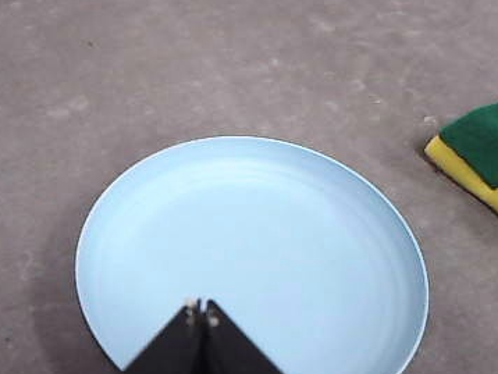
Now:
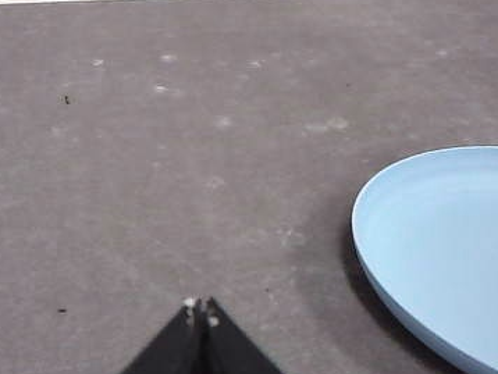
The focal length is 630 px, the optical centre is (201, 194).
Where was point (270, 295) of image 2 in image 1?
[10, 344]
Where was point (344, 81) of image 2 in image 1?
[86, 39]
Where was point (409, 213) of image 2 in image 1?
[137, 221]
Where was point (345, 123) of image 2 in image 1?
[86, 102]
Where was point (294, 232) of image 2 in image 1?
[33, 262]
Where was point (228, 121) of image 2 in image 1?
out of view
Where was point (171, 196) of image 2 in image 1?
out of view
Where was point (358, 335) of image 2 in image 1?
[87, 372]
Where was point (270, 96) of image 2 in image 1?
[10, 72]
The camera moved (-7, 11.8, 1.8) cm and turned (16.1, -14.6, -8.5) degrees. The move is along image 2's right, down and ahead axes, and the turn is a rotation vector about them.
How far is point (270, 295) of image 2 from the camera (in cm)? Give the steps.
In image 1: (10, 344)
Lens distortion: small
Corrected for the turn = (10, 344) rotated by (-16.1, 14.6, 8.5) degrees = (131, 516)
Shift in y = 516 - 295 = 221 px
Pixels from centre = 516 - 194 = 322 px
Depth = (focal length * move down - pixels from centre * move ahead) / shift = (630 * 11.8 - 322 * 1.8) / 221 = (7434 - 579.6) / 221 = 6854.4 / 221 = 31.0 cm
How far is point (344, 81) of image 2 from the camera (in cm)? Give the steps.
In image 1: (86, 39)
Lens distortion: small
Corrected for the turn = (86, 39) rotated by (-16.1, 14.6, 8.5) degrees = (260, 217)
Shift in y = 217 - 81 = 136 px
Pixels from centre = 217 - 194 = 23 px
Depth = (focal length * move down - pixels from centre * move ahead) / shift = (630 * 11.8 - 23 * 1.8) / 136 = (7434 - 41.4) / 136 = 7392.6 / 136 = 54.4 cm
